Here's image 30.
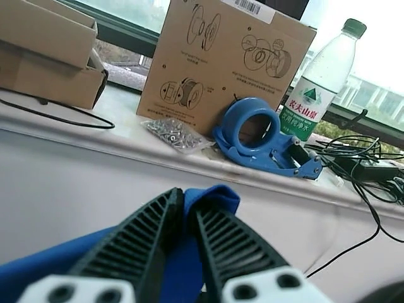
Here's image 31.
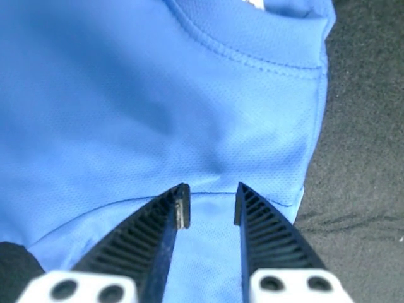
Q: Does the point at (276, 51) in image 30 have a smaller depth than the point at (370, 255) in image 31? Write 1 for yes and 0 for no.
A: 0
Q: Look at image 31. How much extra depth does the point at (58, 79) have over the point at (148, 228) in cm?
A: 3.3 centimeters
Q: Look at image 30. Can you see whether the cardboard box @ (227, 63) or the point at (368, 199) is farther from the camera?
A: The point at (368, 199)
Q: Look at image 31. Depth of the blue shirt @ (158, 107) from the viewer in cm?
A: 13.7 centimeters
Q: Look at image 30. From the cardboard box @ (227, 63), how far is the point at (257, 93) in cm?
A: 6.0 centimeters
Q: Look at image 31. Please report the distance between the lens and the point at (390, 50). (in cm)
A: 13.8 centimeters
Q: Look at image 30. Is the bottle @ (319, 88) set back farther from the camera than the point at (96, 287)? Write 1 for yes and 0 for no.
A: 1
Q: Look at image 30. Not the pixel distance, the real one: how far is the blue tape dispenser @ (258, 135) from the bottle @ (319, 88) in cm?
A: 11.1 centimeters
